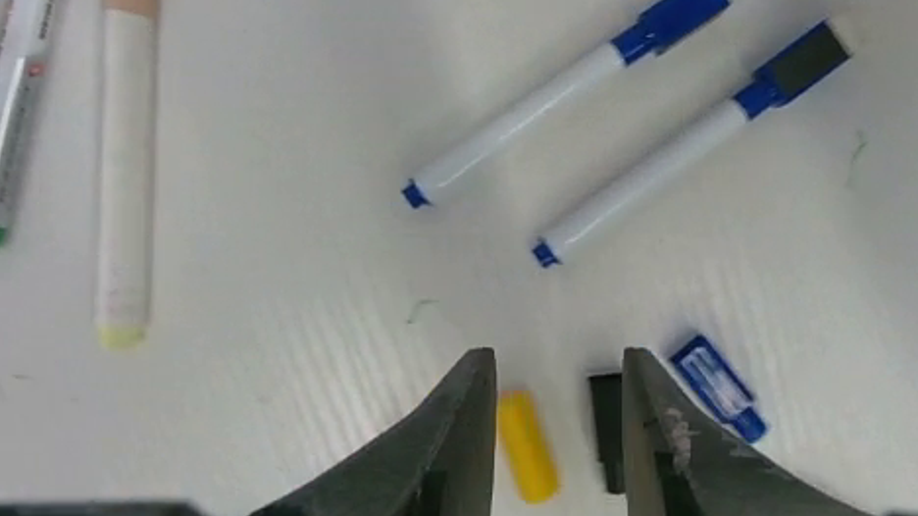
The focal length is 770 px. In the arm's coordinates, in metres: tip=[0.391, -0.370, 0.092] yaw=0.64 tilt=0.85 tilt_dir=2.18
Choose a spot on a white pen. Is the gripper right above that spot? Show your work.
White pen: at (699, 0)
Going straight down, the gripper lands at: (549, 321)
Gap right in the picture: about 0.041 m
Gap up in the picture: about 0.088 m
Picture right, in the arm's axes = (cos(yaw), sin(yaw)) = (cos(0.64), sin(0.64)) = (0.802, 0.597)
Picture up, in the arm's axes = (-sin(yaw), cos(yaw)) = (-0.597, 0.802)
Move = gap right * picture right + gap up * picture up = 0.041 * (0.802, 0.597) + 0.088 * (-0.597, 0.802) = (-0.020, 0.095) m
New position = tip + move = (0.391, -0.370) + (-0.020, 0.095) = (0.371, -0.275) m
Distance to move = sqrt((-0.020)^2 + 0.095^2) = 0.097 m
Lined up (within 0.02 m)? 0.097 >= 0.02, so no
